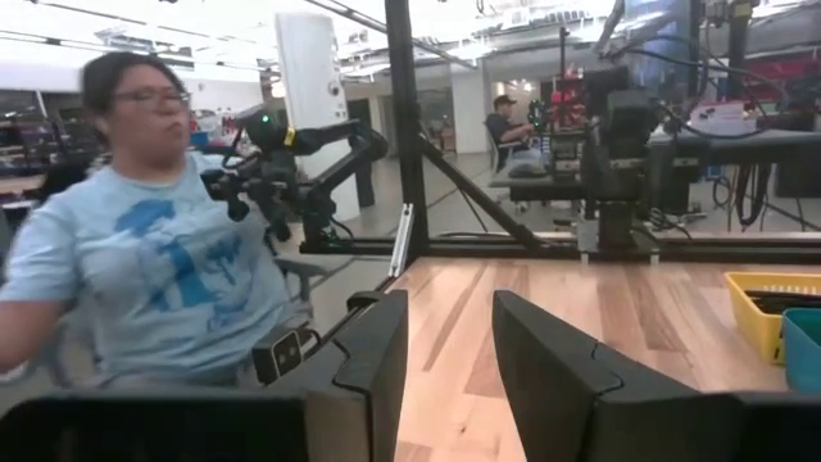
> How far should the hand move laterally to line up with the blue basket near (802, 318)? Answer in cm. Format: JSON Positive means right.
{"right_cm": 33.6}
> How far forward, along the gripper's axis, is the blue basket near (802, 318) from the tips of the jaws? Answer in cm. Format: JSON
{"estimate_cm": 22.3}
